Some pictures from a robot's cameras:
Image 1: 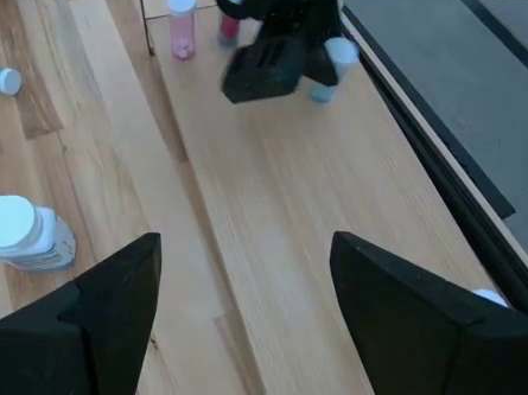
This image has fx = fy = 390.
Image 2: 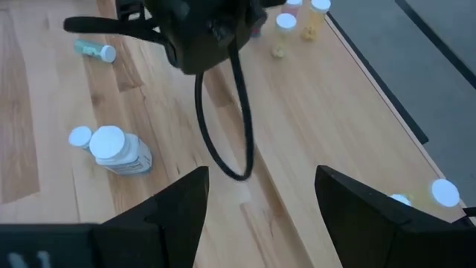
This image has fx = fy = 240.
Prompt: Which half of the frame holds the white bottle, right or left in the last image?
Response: Left

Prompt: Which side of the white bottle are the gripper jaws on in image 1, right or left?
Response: Right

